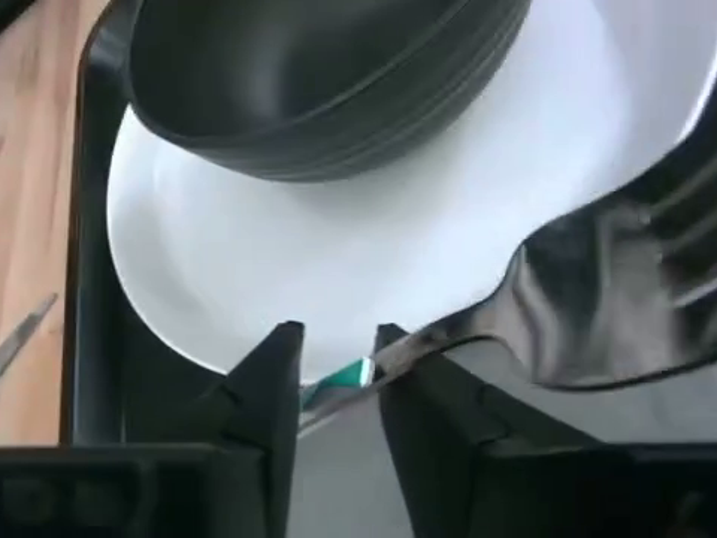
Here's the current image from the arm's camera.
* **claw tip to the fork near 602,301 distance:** 5.1 centimeters
